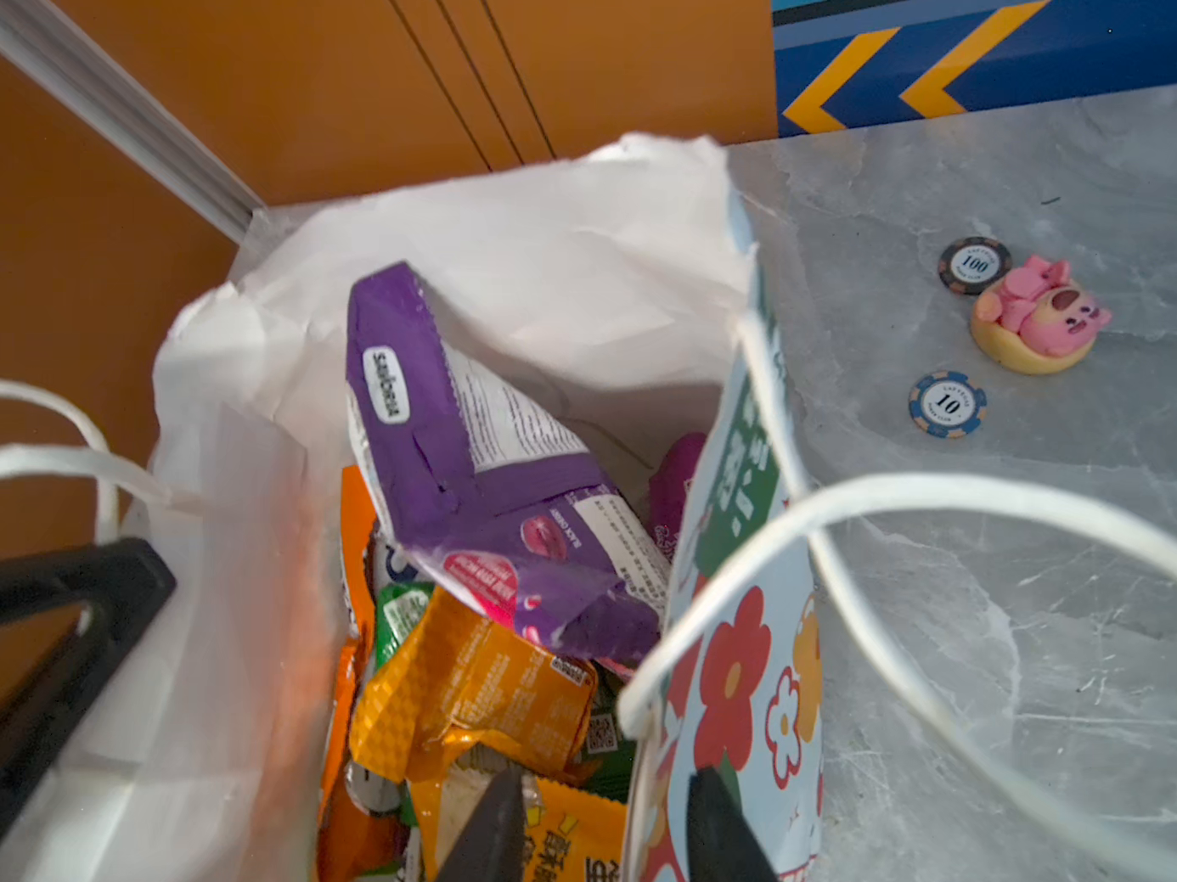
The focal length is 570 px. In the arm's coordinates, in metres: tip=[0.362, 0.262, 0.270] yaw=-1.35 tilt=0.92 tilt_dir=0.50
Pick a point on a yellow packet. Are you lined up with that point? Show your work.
Yellow packet: at (467, 688)
Going straight down, the gripper lands at: (757, 750)
Error right in the image ≈ -0.065 m
Error up in the image ≈ 0.022 m
Image right, in the arm's axes = (cos(yaw), sin(yaw)) = (cos(-1.35), sin(-1.35)) = (0.219, -0.976)
Image up, in the arm's axes = (-sin(yaw), cos(yaw)) = (0.976, 0.219)
Move = error right × image right + error up × image up = -0.065 × (0.219, -0.976) + 0.022 × (0.976, 0.219) = (0.007, 0.068) m
Target = tip + move = (0.362, 0.262) + (0.007, 0.068) = (0.369, 0.330) m
Distance to move = √(0.007² + 0.068²) = 0.068 m
Lined up (within 0.02 m)? 0.068 ≥ 0.02, so no
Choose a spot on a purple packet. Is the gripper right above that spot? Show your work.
Purple packet: at (501, 504)
Going straight down, the gripper lands at: (757, 750)
Error right in the image ≈ -0.038 m
Error up in the image ≈ 0.063 m
Image right, in the arm's axes = (cos(yaw), sin(yaw)) = (cos(-1.35), sin(-1.35)) = (0.219, -0.976)
Image up, in the arm's axes = (-sin(yaw), cos(yaw)) = (0.976, 0.219)
Move = error right × image right + error up × image up = -0.038 × (0.219, -0.976) + 0.063 × (0.976, 0.219) = (0.053, 0.051) m
Target = tip + move = (0.362, 0.262) + (0.053, 0.051) = (0.415, 0.313) m
Distance to move = √(0.053² + 0.051²) = 0.074 m
Lined up (within 0.02 m)? 0.074 ≥ 0.02, so no
